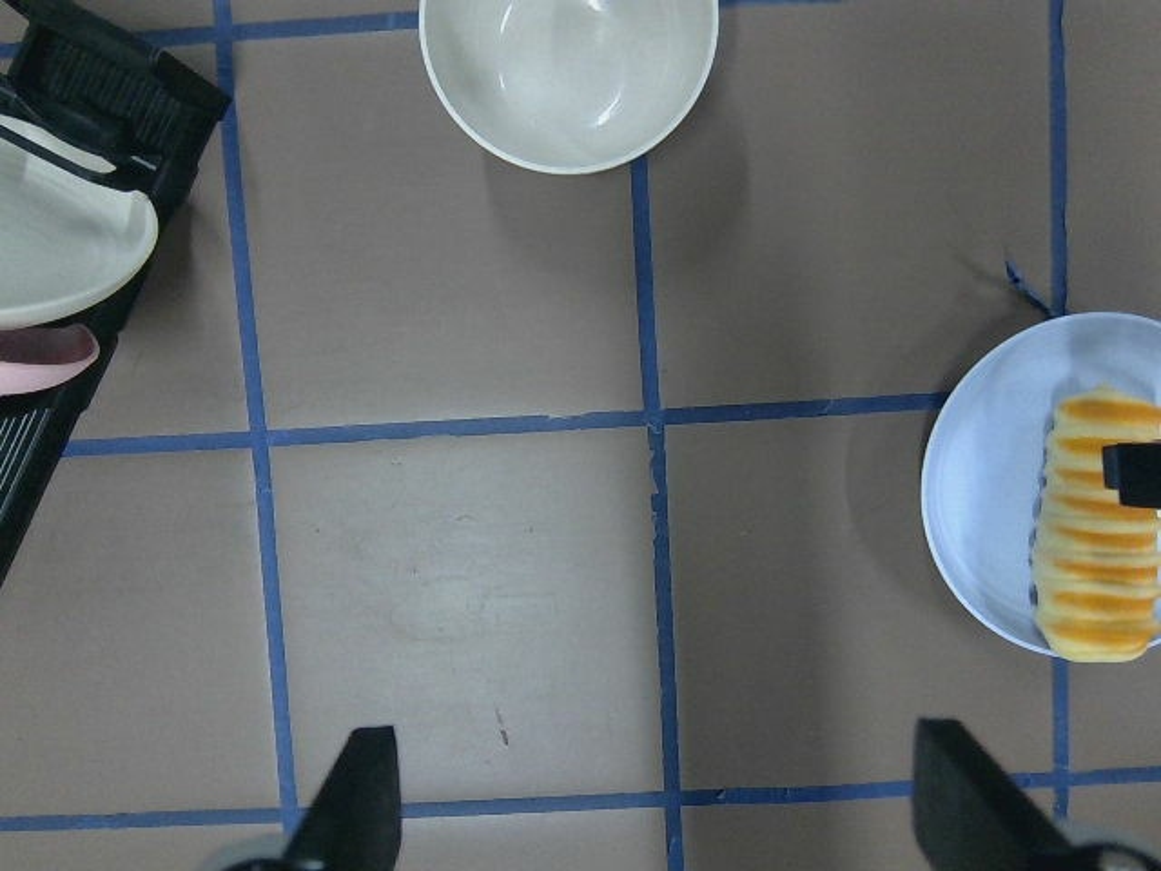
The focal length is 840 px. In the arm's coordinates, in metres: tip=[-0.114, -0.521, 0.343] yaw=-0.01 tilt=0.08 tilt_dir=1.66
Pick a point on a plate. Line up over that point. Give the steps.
Plate: pixel (982, 492)
Spot straight below the gripper: (615, 512)
Error right in the picture ≈ 0.219 m
Error up in the picture ≈ 0.007 m
Picture right, in the arm's axes = (cos(yaw), sin(yaw)) = (cos(-0.01), sin(-0.01)) = (1.000, -0.010)
Picture up, in the arm's axes = (-sin(yaw), cos(yaw)) = (0.010, 1.000)
Move = error right × picture right + error up × picture up = 0.219 × (1.000, -0.010) + 0.007 × (0.010, 1.000) = (0.219, 0.005) m
Goal = tip + move = (-0.114, -0.521) + (0.219, 0.005) = (0.105, -0.516) m
Distance to move = √(0.219² + 0.005²) = 0.219 m
Lined up already (within 0.02 m)? 0.219 ≥ 0.02, so no
